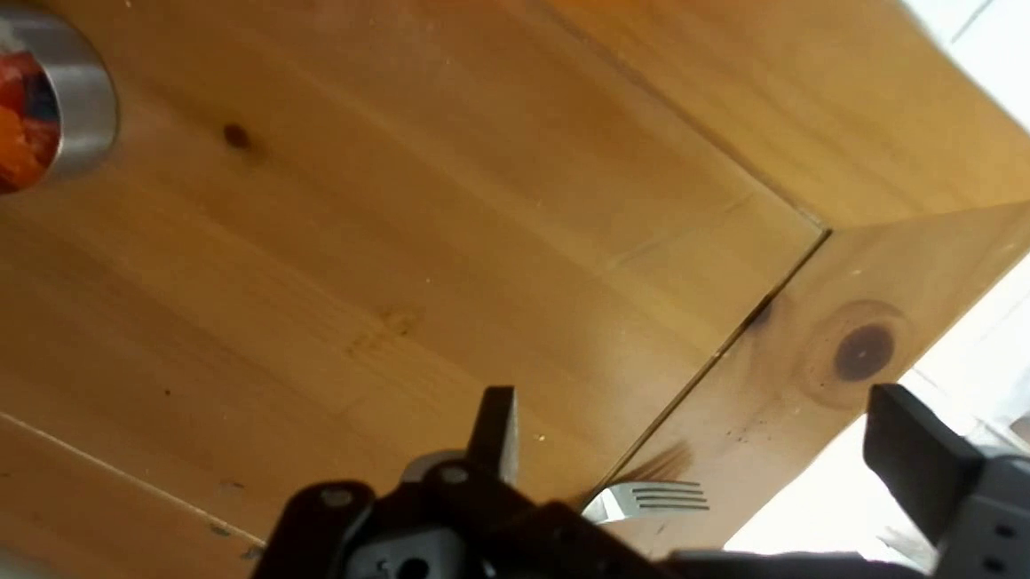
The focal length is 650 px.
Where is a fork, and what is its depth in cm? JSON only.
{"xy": [653, 500], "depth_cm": 33.3}
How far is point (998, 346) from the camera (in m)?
1.27
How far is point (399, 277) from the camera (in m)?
0.29
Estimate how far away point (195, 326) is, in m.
0.30
